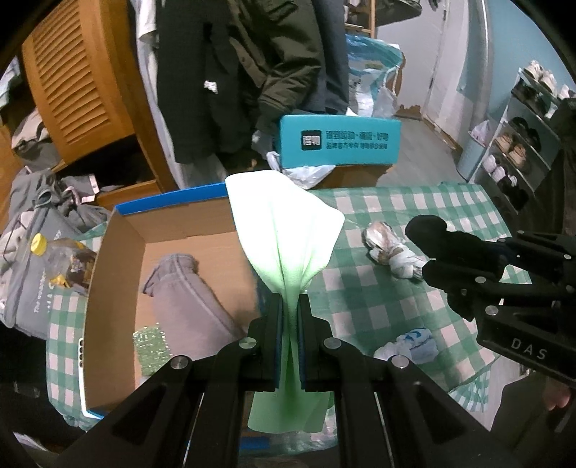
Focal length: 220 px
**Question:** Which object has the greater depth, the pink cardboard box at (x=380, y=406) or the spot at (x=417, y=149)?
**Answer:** no pink cardboard box in view

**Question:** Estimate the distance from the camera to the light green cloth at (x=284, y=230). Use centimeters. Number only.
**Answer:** 13.1

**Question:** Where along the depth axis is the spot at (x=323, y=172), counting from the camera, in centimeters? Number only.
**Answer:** 53.5

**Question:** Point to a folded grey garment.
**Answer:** (x=187, y=295)

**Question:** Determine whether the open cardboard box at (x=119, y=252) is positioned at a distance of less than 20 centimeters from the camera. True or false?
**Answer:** false

